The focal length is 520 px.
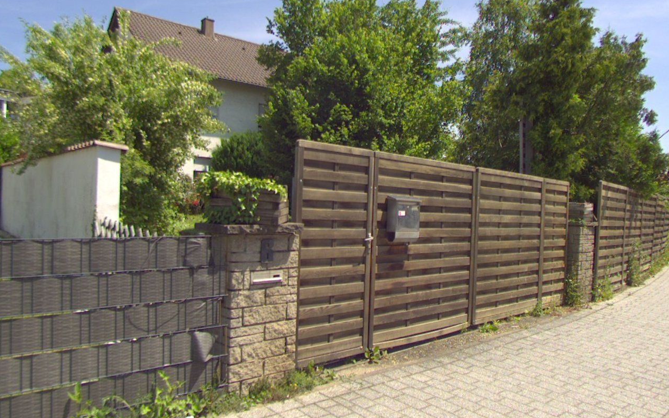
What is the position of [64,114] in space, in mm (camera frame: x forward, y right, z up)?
(8027, -4200, 1406)

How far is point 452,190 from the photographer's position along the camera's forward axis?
578cm

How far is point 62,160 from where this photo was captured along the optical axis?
25.4 feet

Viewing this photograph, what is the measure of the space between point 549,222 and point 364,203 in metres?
3.96

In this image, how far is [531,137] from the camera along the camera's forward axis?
28.3 feet

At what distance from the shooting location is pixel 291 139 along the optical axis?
1488cm

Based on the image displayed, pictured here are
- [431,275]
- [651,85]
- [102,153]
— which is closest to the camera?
[431,275]

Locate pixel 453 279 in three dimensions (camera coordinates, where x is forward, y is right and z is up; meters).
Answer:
(5.84, 1.32, -0.76)

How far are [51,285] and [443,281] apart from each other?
396 centimetres

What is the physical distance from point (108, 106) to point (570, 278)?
24.9 feet

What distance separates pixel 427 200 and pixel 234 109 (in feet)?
66.6

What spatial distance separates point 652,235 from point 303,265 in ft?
35.4

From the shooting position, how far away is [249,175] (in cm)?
373

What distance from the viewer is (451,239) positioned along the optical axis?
5.76 meters

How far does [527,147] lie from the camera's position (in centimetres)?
867

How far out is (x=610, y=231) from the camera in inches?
347

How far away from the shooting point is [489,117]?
9.95m

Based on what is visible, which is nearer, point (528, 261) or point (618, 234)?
point (528, 261)

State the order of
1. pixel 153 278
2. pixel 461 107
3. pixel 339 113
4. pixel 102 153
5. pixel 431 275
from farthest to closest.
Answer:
pixel 339 113, pixel 461 107, pixel 102 153, pixel 431 275, pixel 153 278

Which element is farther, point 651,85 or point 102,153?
point 651,85

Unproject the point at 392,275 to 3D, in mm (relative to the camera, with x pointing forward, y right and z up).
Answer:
(5040, 557, -621)

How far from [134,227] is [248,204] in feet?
7.27

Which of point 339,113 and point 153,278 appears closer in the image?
point 153,278
